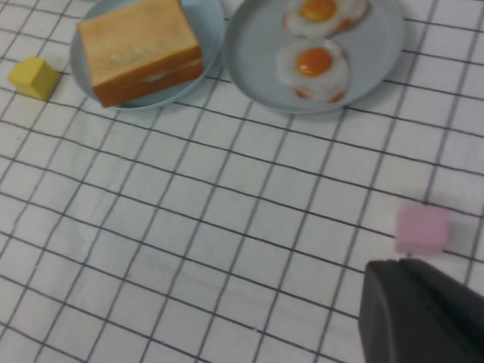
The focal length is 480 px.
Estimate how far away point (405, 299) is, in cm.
9.4
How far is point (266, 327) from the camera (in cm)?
42.5
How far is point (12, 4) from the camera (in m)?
0.66
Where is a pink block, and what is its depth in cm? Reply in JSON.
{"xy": [421, 232], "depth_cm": 39.3}
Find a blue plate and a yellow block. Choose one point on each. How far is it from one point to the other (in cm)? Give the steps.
Blue plate: pixel (202, 8), depth ≈ 57.3 cm
Yellow block: pixel (35, 77), depth ≈ 55.6 cm
Difference in the image plane ≈ 21.1 cm
Depth difference = 57.3 − 55.6 = 1.7 cm
Total distance = √(difference in the image plane² + depth difference²) = √(21.1² + 1.7²) = 21.2 cm
